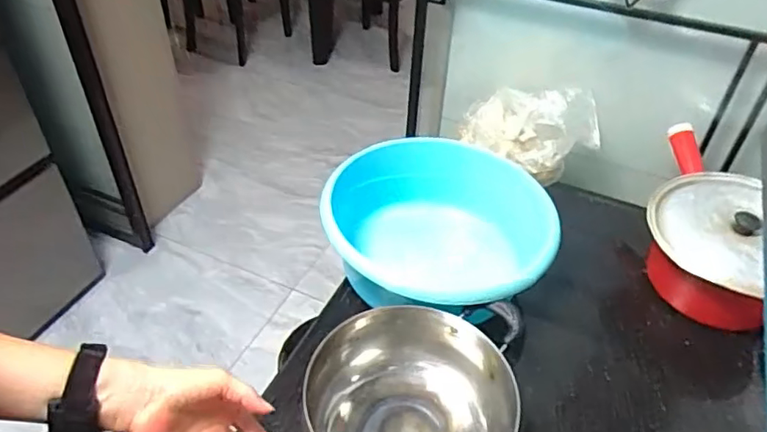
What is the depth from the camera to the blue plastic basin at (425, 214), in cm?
77.7
